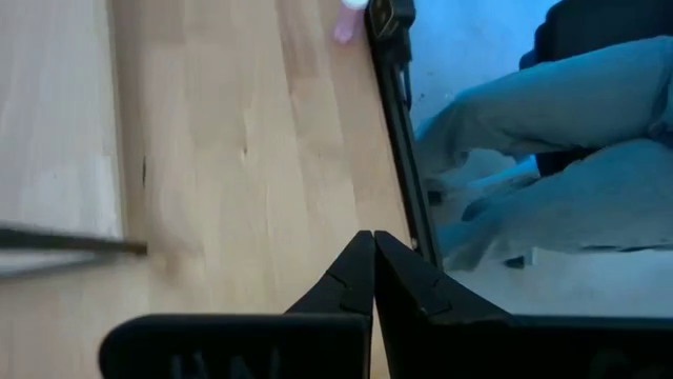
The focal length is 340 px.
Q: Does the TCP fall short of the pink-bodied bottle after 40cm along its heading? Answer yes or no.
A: no
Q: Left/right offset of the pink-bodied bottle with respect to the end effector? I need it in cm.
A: About 0.6cm to the left, I think.
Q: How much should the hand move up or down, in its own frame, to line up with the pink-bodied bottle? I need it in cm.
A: Shift 9.3cm up to line up.
